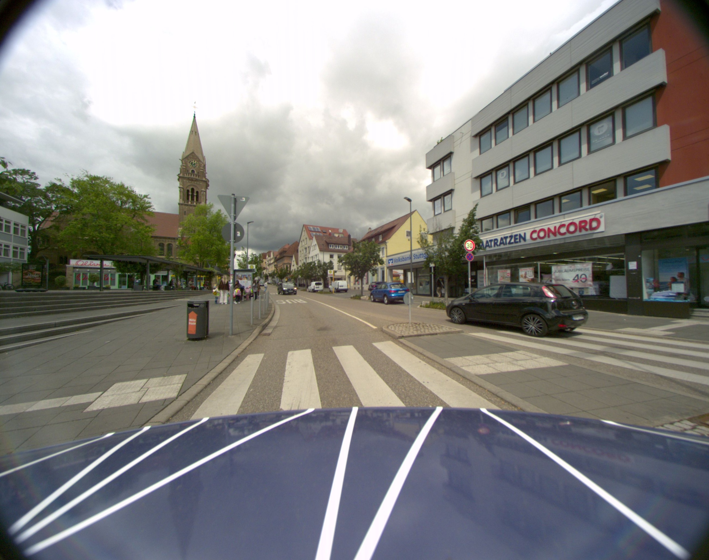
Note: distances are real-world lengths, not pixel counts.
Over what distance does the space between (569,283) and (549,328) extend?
8.79 m

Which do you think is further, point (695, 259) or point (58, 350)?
point (695, 259)

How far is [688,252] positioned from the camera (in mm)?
10899

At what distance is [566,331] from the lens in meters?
5.94

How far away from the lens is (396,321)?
10.2 m

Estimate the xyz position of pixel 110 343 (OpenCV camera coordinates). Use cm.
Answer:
(-625, 155, 633)

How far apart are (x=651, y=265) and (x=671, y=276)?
97 centimetres

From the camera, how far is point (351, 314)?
42.6 feet

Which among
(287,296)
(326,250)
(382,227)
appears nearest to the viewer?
(287,296)

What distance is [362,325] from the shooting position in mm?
9423

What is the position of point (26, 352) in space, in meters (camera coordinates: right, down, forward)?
(-7.22, 1.53, 5.46)

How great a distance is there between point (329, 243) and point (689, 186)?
53.9m

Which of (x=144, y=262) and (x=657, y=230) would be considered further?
(x=144, y=262)

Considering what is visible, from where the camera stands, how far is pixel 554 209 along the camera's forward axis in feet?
51.8

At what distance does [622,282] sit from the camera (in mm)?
11223

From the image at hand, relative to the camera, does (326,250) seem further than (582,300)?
Yes

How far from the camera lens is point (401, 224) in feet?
133

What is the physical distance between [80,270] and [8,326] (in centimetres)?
4489

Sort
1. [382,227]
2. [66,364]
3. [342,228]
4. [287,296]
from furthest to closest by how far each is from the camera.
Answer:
[342,228]
[382,227]
[287,296]
[66,364]

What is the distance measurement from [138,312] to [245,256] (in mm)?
22903

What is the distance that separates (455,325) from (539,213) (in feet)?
43.2

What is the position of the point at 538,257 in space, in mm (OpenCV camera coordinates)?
(12010, -1666, 16408)

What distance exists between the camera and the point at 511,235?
15.0 meters
